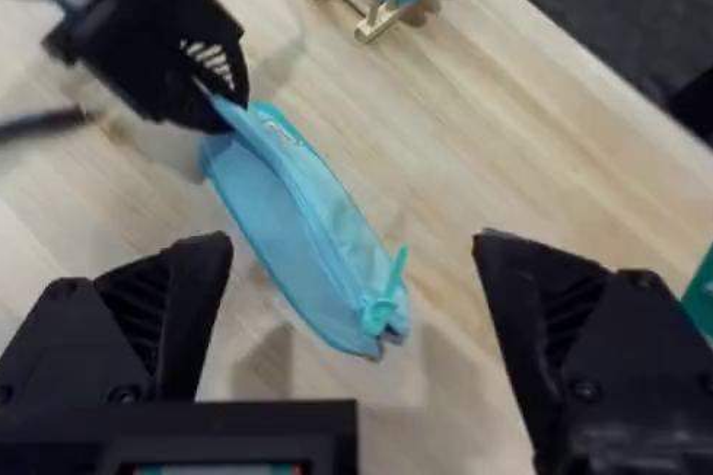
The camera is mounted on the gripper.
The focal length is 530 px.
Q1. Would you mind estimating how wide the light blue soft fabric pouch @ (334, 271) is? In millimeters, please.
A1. Looks like 85 mm.

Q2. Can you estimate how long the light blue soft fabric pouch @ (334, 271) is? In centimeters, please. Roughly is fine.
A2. Around 20 cm, longest side.

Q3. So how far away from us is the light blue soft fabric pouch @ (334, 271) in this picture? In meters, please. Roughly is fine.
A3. Somewhere near 0.35 m.

